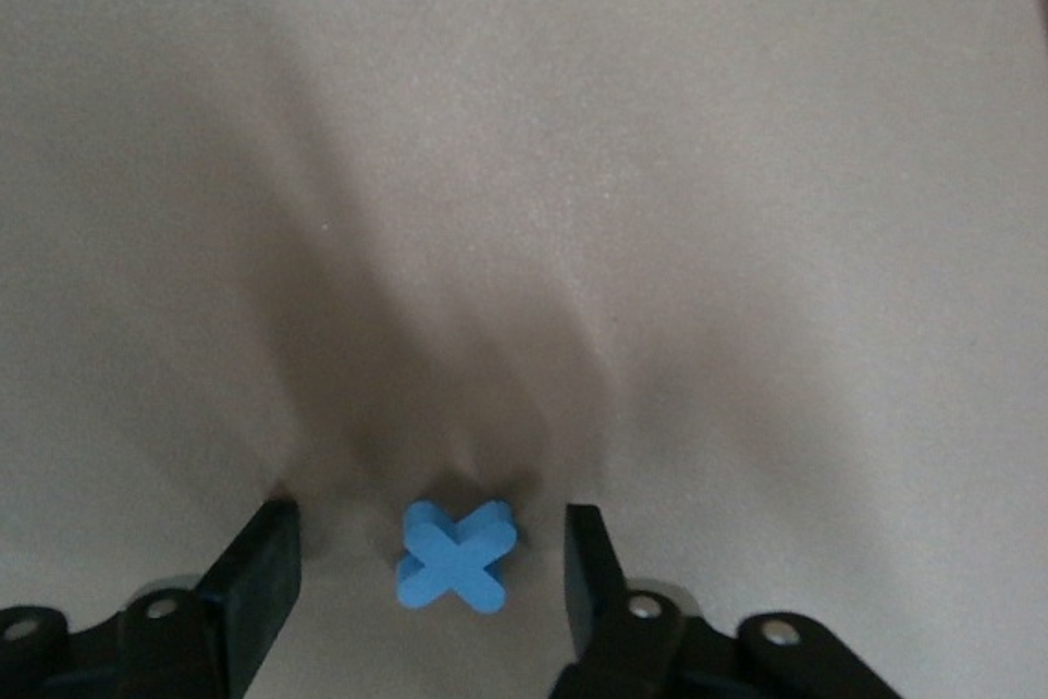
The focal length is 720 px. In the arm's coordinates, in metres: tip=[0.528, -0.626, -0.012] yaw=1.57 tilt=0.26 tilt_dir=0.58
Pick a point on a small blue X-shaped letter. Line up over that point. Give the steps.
Small blue X-shaped letter: at (456, 556)
Spot straight below the gripper: (429, 564)
Gap right in the image: about 0.005 m
Gap up in the image: about 0.011 m
Image right, in the arm's axes = (cos(yaw), sin(yaw)) = (cos(1.57), sin(1.57)) = (0.001, 1.000)
Image up, in the arm's axes = (-sin(yaw), cos(yaw)) = (-1.000, 0.001)
Move = gap right * image right + gap up * image up = 0.005 * (0.001, 1.000) + 0.011 * (-1.000, 0.001) = (-0.011, 0.005) m
Target = tip + move = (0.528, -0.626) + (-0.011, 0.005) = (0.517, -0.621) m
Length of the move = sqrt((-0.011)^2 + 0.005^2) = 0.012 m
Lined up already (within 0.02 m)? 0.012 < 0.02, so yes
